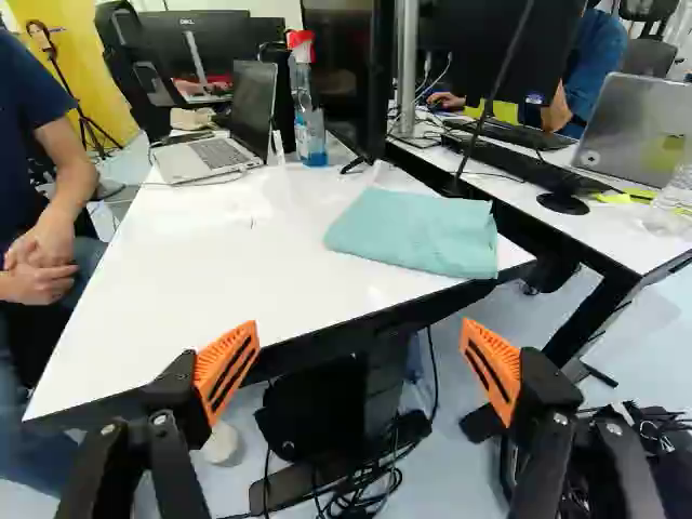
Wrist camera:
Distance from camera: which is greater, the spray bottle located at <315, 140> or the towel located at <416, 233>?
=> It's the spray bottle.
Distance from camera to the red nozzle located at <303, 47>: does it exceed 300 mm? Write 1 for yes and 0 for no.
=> 1
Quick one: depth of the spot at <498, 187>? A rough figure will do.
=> It's about 56 cm away.
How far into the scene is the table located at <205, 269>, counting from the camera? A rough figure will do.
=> About 36 cm.
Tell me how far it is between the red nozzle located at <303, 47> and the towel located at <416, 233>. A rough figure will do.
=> roughly 48 cm
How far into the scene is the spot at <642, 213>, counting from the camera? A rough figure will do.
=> About 48 cm.
